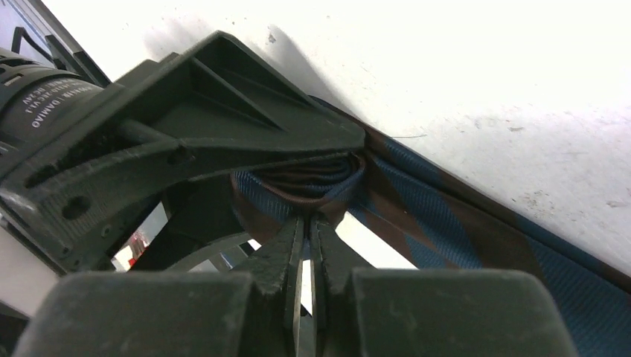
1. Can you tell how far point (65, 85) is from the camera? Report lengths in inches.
5.4 in
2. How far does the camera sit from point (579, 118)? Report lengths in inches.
3.8 in
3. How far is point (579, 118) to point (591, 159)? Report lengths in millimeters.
14 mm
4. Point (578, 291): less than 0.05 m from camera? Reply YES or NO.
NO
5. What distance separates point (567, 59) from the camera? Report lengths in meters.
0.091 m
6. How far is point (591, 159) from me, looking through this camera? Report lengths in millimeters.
99 mm
